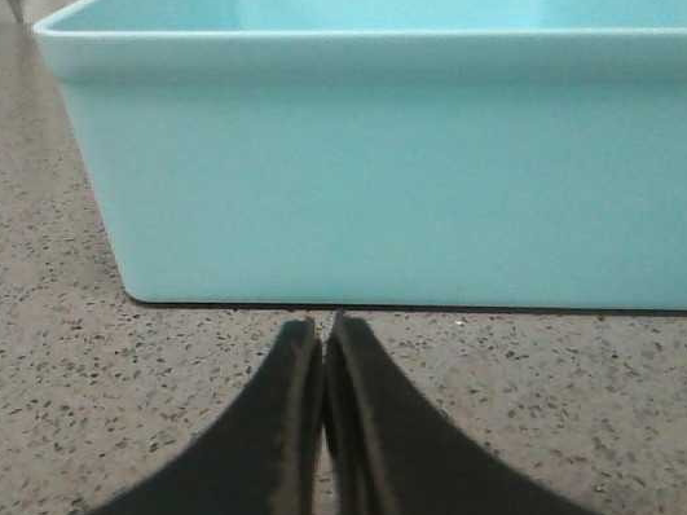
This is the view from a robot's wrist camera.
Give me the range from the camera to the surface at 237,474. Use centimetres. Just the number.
6.9
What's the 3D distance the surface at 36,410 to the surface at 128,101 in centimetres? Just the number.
9.7
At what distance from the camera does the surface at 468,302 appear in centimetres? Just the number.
22.9
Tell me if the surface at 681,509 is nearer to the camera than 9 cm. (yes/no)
no
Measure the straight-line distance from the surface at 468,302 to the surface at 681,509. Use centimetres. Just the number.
8.7
